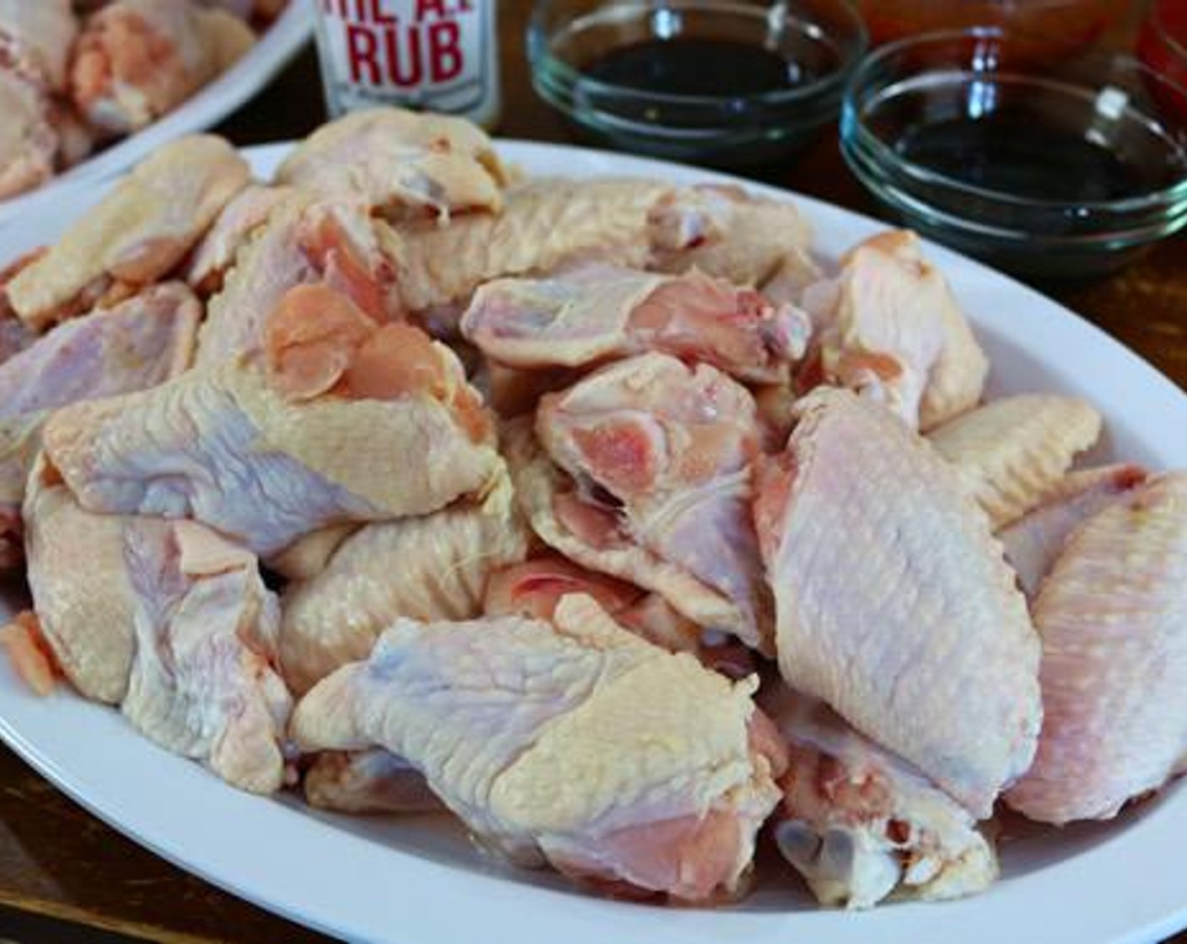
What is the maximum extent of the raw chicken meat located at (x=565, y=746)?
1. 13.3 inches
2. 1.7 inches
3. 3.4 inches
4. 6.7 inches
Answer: 3.
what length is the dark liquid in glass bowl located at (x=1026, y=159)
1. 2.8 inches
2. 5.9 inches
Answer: 1.
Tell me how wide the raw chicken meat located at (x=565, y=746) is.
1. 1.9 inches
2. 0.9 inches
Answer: 1.
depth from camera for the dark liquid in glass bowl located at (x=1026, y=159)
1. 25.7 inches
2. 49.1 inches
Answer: 1.
